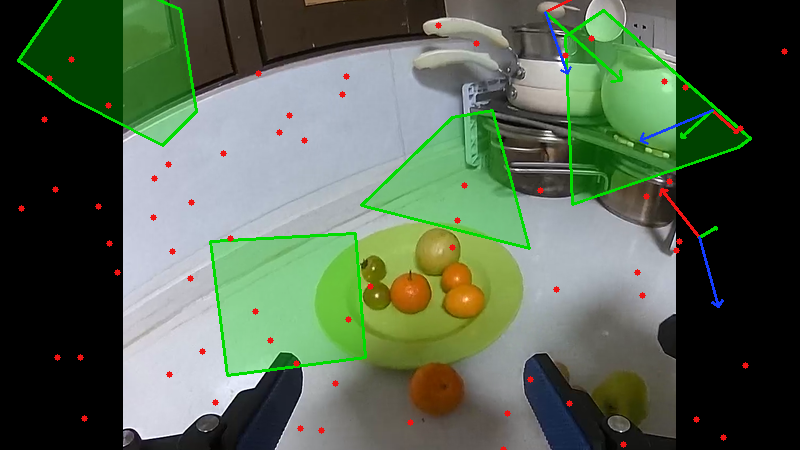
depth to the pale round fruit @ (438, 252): 341 mm
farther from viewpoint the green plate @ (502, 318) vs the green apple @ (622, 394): the green plate
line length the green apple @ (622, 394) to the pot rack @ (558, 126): 360 mm
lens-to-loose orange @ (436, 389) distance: 214 mm
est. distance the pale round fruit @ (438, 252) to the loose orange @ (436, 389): 156 mm
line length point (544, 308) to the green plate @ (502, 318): 58 mm
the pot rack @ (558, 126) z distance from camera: 410 mm
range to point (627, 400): 162 mm
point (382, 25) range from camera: 489 mm
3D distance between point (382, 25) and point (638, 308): 559 mm
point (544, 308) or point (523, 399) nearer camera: point (523, 399)
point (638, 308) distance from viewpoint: 276 mm
